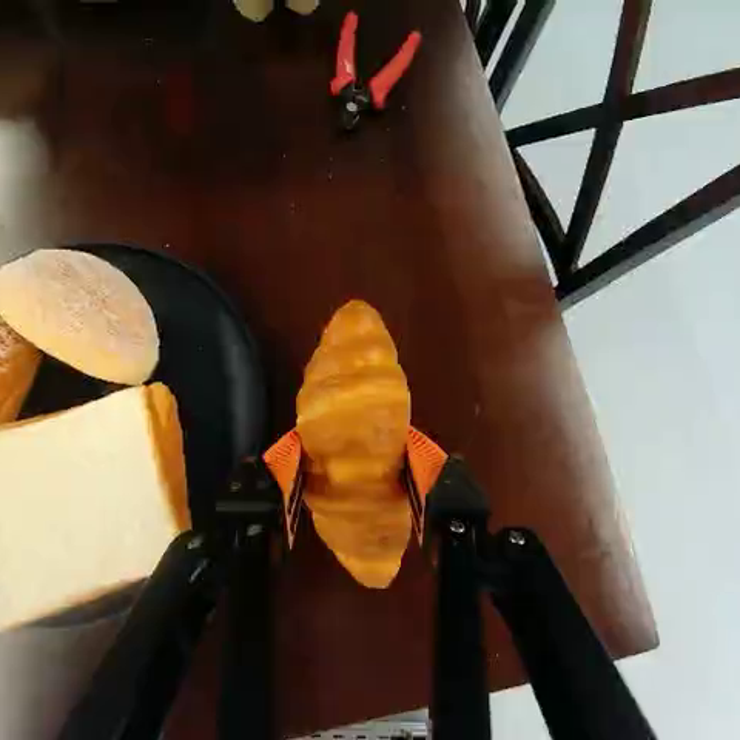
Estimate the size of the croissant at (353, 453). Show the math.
Physical span ~ 13.7 cm
Opposite edges: (352, 301), (355, 577)
Span in pixels = sqrt((355 - 352)**2 + (577 - 301)**2) = 276 px
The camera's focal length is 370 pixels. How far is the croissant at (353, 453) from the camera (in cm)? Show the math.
Distance from the camera = focal length * physical span / span in pixels = 370 * 13.7 / 276 = 18.4 cm
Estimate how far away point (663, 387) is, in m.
1.03
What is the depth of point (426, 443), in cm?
17.7
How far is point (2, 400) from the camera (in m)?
0.23
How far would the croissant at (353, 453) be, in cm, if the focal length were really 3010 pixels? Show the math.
Distance from the camera = focal length * physical span / span in pixels = 3010 * 13.7 / 276 = 149.4 cm
